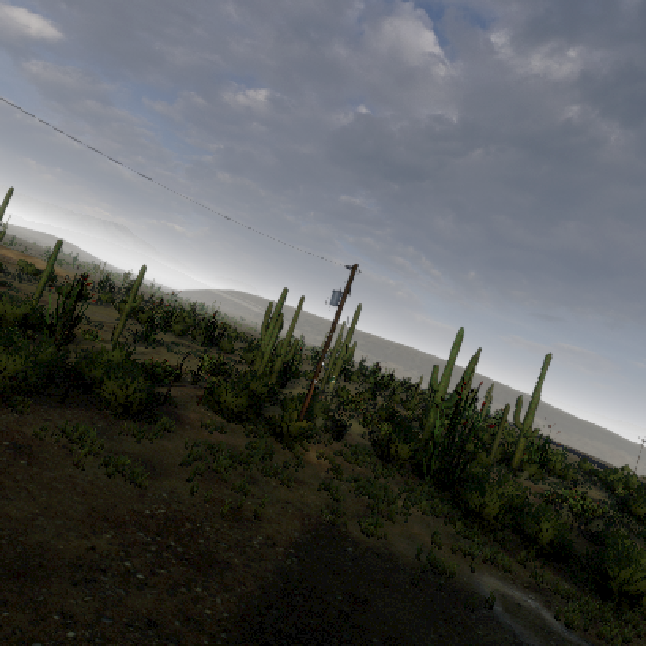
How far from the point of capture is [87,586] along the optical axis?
7.58 meters

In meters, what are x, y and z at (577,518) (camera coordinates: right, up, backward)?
(14.37, -10.94, -29.58)

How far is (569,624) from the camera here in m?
13.3

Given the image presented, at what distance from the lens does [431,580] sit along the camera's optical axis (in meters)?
13.0

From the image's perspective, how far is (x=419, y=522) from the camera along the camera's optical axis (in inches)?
704

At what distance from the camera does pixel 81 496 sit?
10.3 meters

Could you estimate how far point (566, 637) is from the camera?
12739mm

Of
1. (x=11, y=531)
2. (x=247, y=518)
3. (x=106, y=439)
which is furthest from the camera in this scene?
(x=106, y=439)

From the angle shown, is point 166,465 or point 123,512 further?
point 166,465

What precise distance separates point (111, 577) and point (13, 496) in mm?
2713

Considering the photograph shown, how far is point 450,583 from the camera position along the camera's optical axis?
1332 cm

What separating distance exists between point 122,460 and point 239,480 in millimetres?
3827

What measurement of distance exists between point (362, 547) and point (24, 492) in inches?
316

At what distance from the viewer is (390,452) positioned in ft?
79.3

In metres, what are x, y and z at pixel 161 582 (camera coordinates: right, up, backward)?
(-2.56, -4.08, -8.41)

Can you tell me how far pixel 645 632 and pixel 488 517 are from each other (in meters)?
5.19

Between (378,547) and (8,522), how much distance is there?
8.96 meters

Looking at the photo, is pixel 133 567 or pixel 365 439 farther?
pixel 365 439

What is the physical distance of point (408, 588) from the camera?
12.0 metres

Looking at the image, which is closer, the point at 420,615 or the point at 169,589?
the point at 169,589

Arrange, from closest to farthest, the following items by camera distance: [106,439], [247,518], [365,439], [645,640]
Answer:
1. [247,518]
2. [106,439]
3. [645,640]
4. [365,439]

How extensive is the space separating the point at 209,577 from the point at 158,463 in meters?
5.14

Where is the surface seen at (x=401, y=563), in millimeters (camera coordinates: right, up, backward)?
(2016, -6053, -13425)
